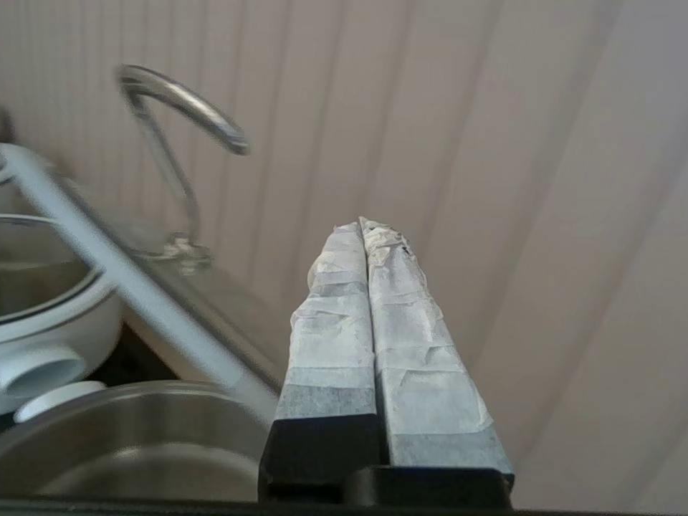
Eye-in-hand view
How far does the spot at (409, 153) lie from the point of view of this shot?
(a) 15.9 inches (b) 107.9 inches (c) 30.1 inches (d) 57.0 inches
(a)
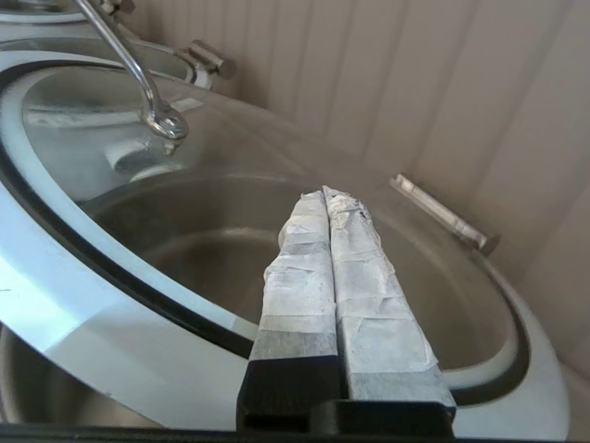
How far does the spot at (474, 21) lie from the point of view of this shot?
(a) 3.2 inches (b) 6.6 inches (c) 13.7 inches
(c)
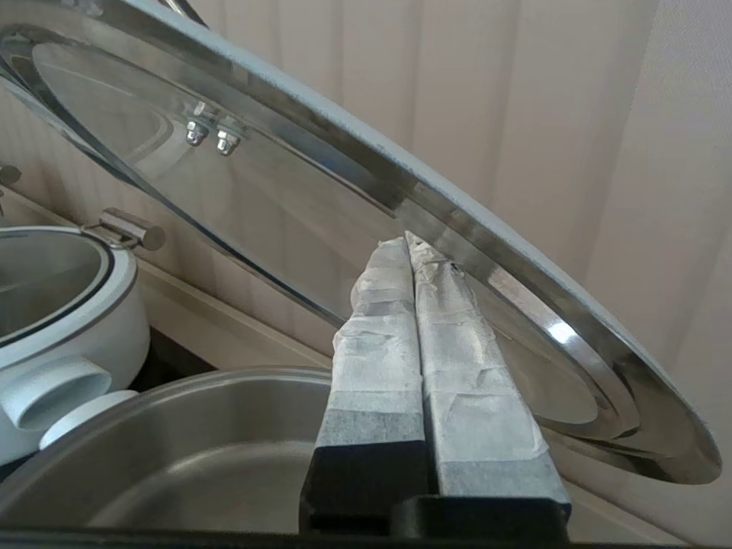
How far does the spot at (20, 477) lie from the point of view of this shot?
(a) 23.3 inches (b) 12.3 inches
(b)
